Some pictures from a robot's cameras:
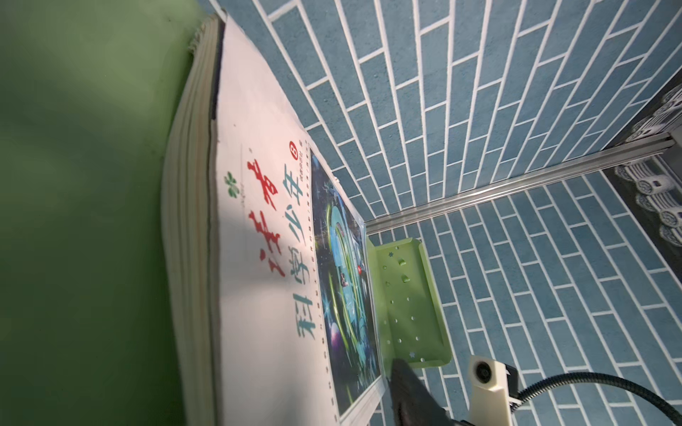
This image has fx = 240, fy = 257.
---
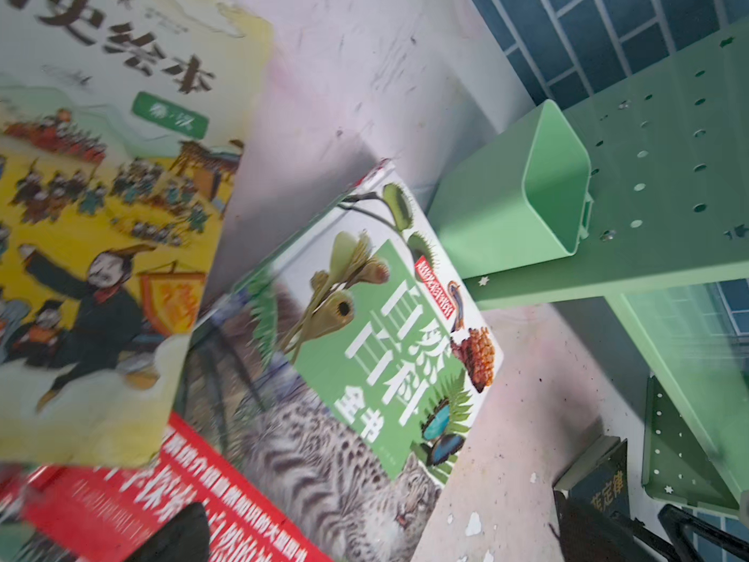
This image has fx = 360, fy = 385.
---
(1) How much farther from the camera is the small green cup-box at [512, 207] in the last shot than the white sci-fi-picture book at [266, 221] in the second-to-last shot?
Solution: 12.0 cm
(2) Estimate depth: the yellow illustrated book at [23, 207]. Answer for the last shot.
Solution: approx. 13.7 cm
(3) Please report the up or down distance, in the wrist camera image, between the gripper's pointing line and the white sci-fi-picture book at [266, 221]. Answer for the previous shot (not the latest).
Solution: 4.9 cm up
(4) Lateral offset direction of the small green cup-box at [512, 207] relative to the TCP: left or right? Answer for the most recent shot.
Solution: right
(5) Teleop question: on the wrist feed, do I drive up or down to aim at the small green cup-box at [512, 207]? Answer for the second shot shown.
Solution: up
